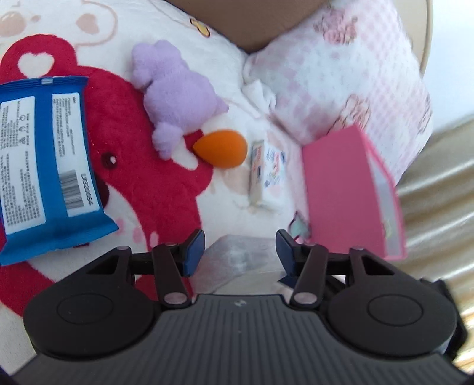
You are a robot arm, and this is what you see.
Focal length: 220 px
To get to the purple plush toy in this view, which way must the pink box at 352,201 slide, left or right?
A) left
B) right
A
Someone wants to drag the orange ball to the pink box at 352,201. Do they drag it right or left in the picture?
A) right
B) left
A
The purple plush toy stays put while the pink box at 352,201 is moved to it. Is that move closer to the camera or farther from the camera?
A) closer
B) farther
A
Based on the image, is the orange ball more than 10 centimeters across?
A) No
B) Yes
A
